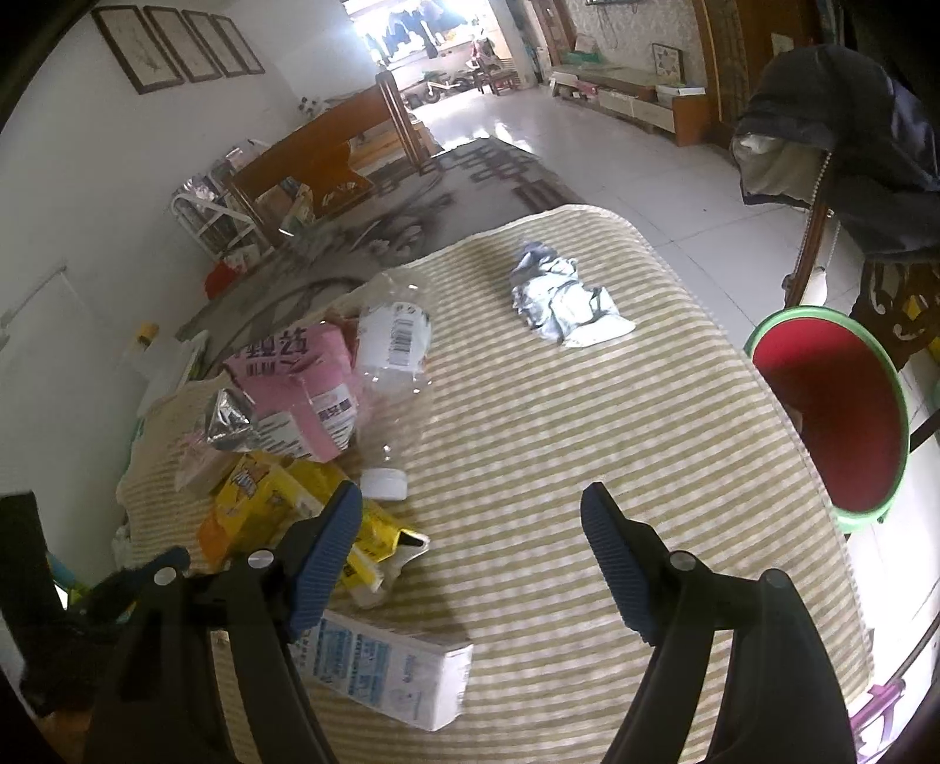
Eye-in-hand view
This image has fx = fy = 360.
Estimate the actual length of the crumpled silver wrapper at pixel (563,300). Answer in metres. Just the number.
0.081
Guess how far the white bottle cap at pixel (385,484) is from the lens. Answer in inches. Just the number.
8.8
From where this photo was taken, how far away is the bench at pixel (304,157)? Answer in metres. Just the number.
0.563
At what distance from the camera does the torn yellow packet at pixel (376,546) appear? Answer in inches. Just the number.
7.9
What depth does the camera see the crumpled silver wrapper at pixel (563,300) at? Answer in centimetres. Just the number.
21.8
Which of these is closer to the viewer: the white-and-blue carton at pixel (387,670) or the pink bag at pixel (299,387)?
white-and-blue carton
